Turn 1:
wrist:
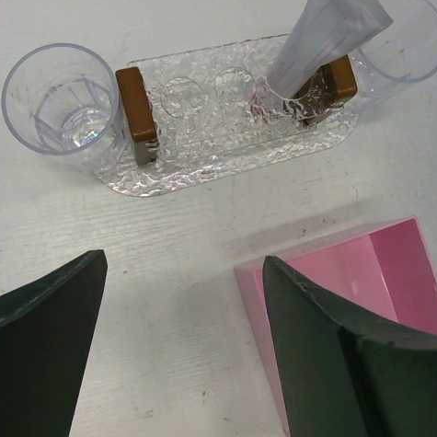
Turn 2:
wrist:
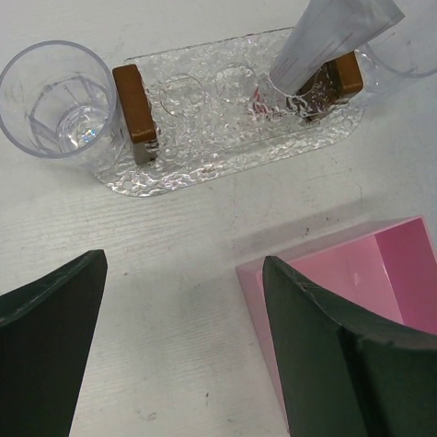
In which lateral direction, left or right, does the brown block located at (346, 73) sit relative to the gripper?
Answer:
Right
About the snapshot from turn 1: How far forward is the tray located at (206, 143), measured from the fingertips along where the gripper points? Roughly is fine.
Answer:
0.20 m
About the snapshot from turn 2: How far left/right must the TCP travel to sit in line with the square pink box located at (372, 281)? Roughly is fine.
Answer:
Right: 0.18 m
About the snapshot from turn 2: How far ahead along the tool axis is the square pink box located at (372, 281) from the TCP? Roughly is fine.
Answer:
0.10 m
